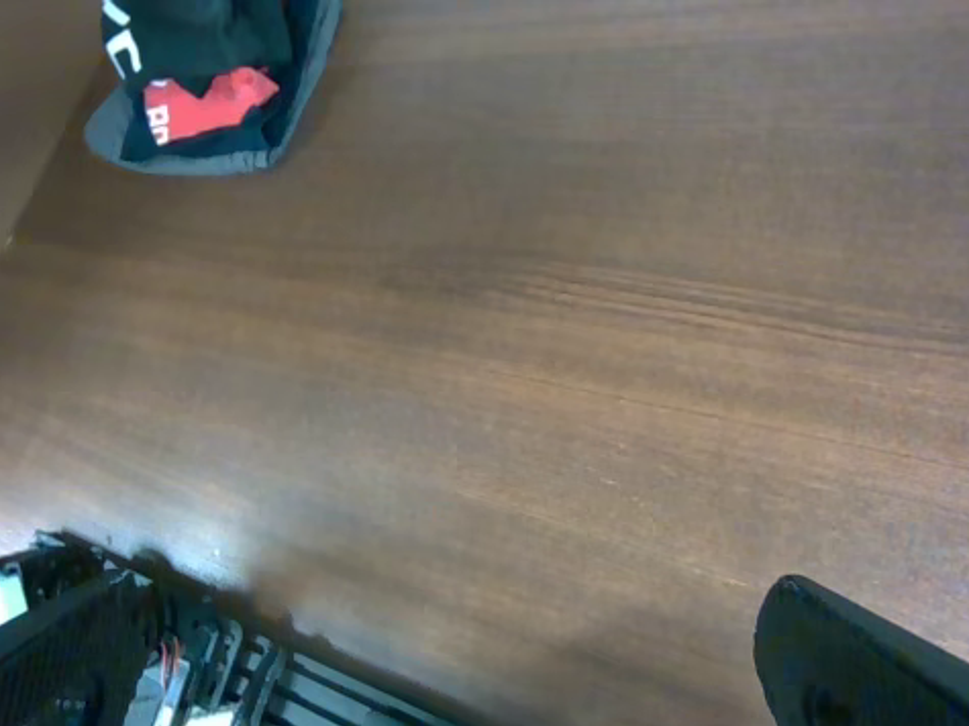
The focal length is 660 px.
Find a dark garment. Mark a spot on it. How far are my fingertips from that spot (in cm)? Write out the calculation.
Where the fingertips would meet: at (449, 607), depth ≈ 9.5 cm
Dark garment: at (196, 37), depth ≈ 70.8 cm
Forward = object depth − fingertip depth = 70.8 − 9.5 = 61.3 cm
Right of the fingertips ≈ -27.4 cm
Down from the fingertips ≈ -38.7 cm
Total distance = √(forward² + right² + down²) = √(61.3² + (-27.4)² + (-38.7)²) = 77.5 cm
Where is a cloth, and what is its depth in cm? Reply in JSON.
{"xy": [182, 115], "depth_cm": 75.6}
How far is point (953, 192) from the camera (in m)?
0.46
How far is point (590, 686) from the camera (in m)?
0.44
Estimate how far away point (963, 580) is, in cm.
38.3
